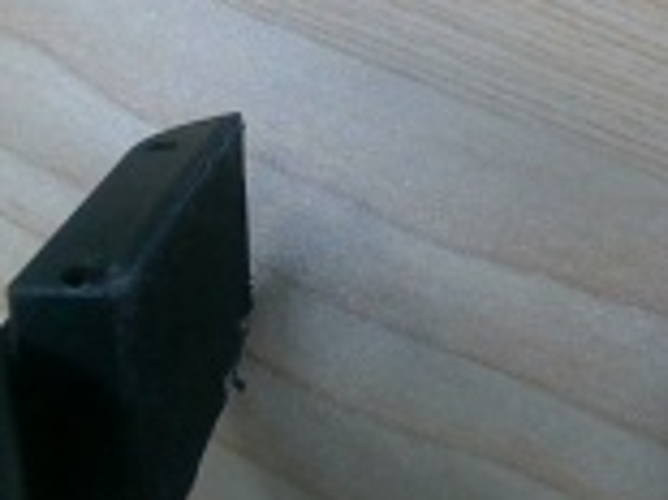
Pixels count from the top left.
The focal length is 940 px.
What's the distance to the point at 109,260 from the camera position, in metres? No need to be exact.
0.06 metres

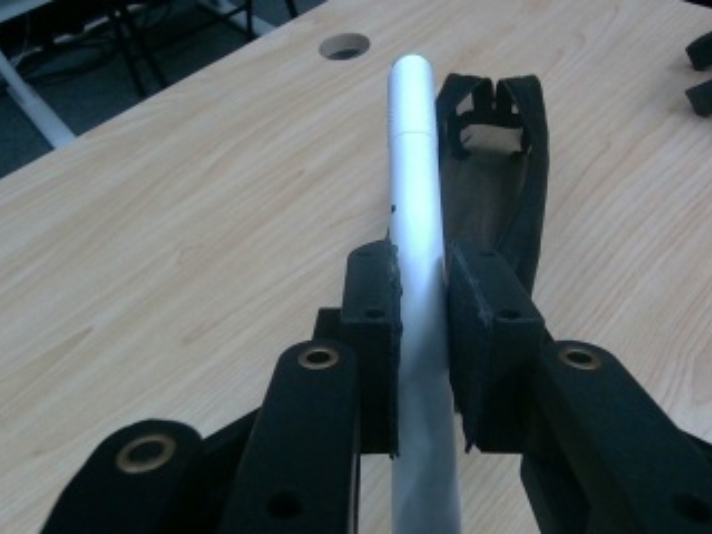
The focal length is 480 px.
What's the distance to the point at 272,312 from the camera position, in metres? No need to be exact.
0.29 metres

